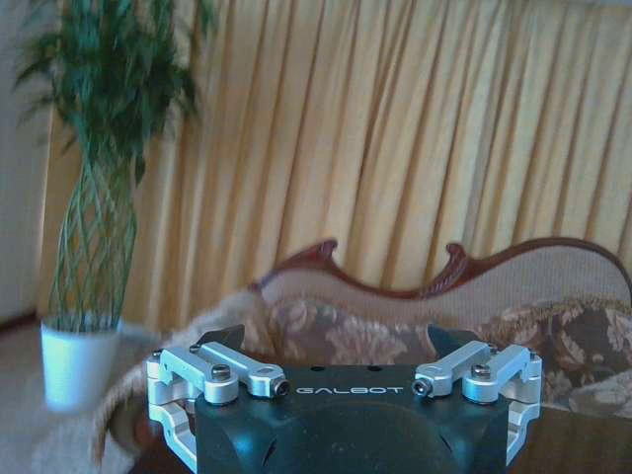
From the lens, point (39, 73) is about 1.543 meters away.
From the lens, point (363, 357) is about 1.488 meters away.
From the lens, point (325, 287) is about 1.714 meters away.
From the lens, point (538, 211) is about 2.246 meters away.
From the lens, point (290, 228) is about 2.335 meters away.
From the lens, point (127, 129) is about 1.634 meters away.
